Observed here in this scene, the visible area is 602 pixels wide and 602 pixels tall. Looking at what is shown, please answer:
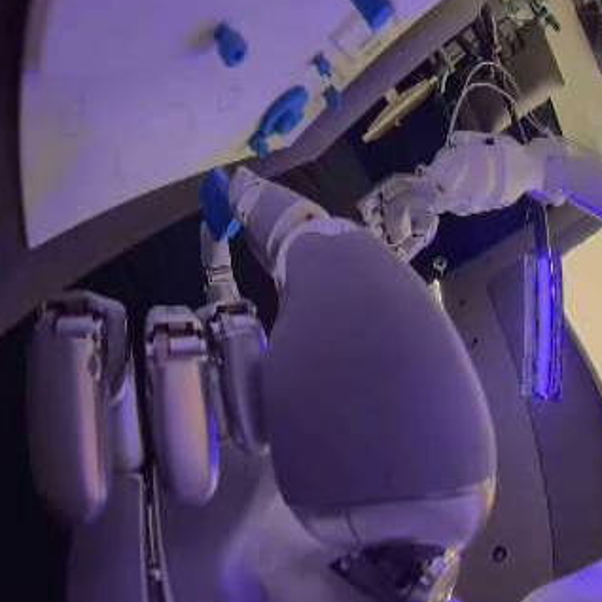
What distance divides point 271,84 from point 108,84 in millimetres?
147

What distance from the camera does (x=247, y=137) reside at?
0.25m

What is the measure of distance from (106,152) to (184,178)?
0.12 metres

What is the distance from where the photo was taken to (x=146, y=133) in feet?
0.41

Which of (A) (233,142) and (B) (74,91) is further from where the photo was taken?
(A) (233,142)

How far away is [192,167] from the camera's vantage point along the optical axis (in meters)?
0.21

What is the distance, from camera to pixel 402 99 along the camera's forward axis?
4.308 ft

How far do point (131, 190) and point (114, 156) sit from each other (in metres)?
0.05

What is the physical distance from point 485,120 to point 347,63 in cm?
148.8

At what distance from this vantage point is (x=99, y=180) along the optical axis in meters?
0.12

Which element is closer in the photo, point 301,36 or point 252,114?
point 301,36

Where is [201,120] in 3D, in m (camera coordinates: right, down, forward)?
(-0.072, -0.107, 0.160)

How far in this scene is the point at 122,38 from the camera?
0.201 feet

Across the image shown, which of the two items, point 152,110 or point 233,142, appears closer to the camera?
point 152,110

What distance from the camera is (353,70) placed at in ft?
0.92

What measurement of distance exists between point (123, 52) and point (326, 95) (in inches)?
10.95

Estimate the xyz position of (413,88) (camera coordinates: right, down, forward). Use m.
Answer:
(0.698, -1.008, 1.241)

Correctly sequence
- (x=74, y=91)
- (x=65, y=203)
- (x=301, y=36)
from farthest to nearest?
(x=301, y=36)
(x=65, y=203)
(x=74, y=91)

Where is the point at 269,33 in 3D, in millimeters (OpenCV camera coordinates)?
(-17, -132, 122)

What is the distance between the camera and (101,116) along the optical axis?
0.279 feet

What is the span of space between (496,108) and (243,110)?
5.083 ft

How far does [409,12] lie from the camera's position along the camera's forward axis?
7.79 inches

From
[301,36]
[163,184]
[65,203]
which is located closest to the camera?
[65,203]
